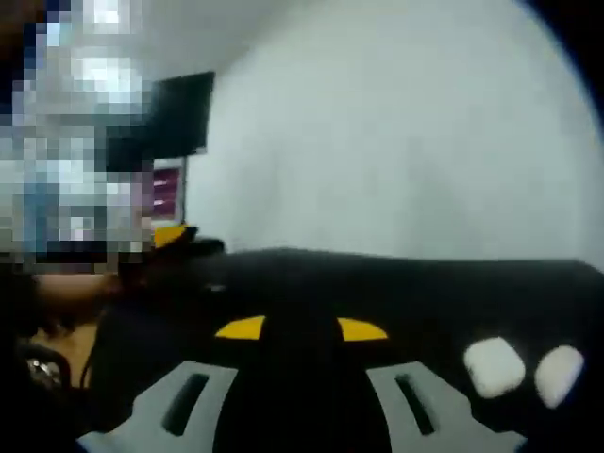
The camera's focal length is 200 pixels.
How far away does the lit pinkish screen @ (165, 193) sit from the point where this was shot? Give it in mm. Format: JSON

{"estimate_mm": 637}

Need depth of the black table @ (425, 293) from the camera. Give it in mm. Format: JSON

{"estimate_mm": 257}

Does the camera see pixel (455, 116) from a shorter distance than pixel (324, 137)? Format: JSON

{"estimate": true}

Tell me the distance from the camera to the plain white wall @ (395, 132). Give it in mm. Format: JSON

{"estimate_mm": 551}

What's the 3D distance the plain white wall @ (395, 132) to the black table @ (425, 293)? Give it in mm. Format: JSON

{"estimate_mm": 521}

